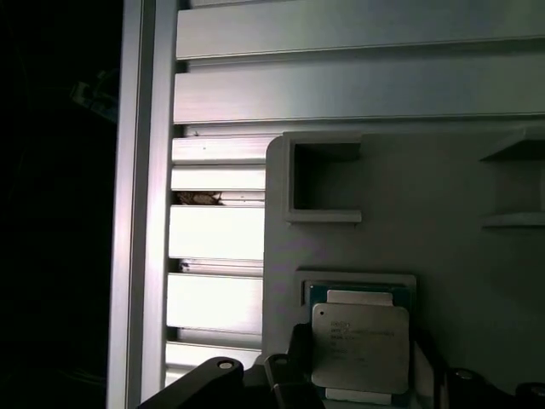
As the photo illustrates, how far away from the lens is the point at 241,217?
0.630ft

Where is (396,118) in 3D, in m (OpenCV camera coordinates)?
(0.067, -0.050, 0.180)

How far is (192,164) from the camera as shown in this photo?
0.655 ft

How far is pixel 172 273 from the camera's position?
0.199 metres

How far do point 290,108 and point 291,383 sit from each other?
143 mm

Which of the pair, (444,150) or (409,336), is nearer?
(409,336)

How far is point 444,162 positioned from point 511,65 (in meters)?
0.063

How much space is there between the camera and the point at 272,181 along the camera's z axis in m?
0.180

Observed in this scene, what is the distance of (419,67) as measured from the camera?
0.586 ft

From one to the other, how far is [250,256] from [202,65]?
119 mm

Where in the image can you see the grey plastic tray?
[443, 221]

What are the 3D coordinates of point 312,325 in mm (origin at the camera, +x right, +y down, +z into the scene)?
(18, 48, 141)

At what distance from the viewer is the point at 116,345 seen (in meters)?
0.198

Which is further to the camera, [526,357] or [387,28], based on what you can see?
[387,28]

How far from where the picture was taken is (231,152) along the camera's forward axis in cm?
19.6

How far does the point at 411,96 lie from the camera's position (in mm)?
179

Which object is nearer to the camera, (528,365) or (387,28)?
(528,365)

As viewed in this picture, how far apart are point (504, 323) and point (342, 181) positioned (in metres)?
0.101
